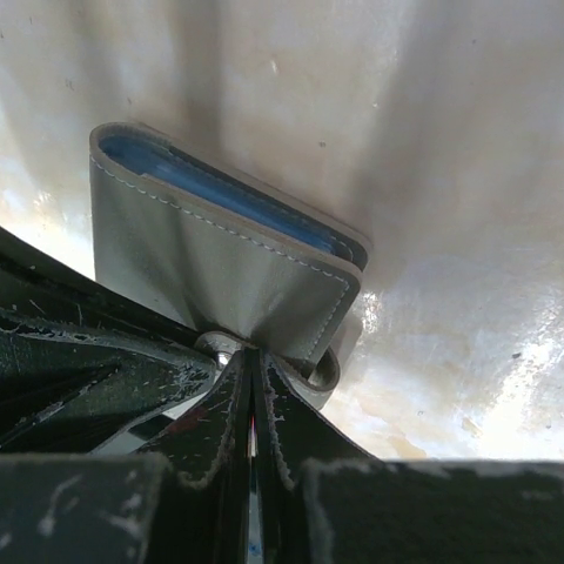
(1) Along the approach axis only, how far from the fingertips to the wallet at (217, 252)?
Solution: Roughly 0.007 metres.
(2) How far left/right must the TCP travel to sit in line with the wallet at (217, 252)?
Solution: Left by 0.008 metres.
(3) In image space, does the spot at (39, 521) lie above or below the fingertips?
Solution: Below.
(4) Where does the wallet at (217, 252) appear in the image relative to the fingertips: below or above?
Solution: Above.
